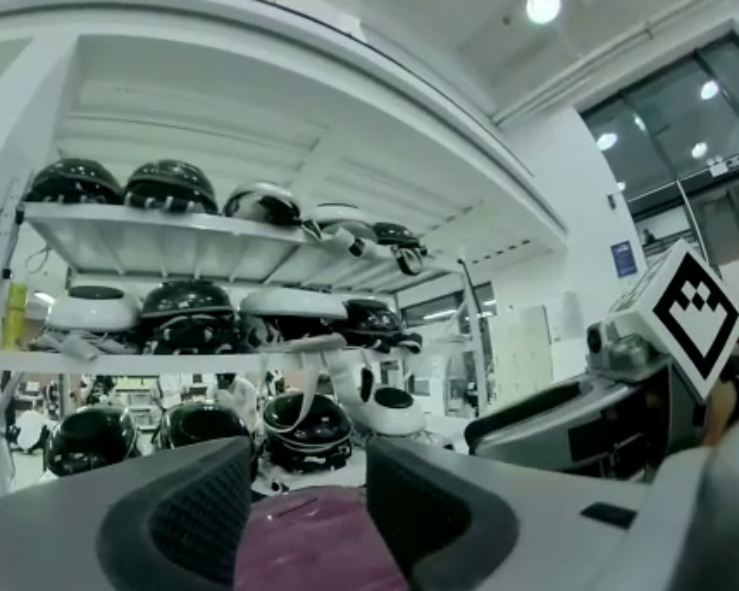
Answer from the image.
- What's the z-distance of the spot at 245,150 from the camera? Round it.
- The spot at 245,150 has a depth from the camera of 62 inches.
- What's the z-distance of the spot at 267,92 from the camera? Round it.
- The spot at 267,92 has a depth from the camera of 39 inches.
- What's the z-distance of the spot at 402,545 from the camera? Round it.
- The spot at 402,545 has a depth from the camera of 3 inches.
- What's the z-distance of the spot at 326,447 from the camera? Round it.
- The spot at 326,447 has a depth from the camera of 30 inches.
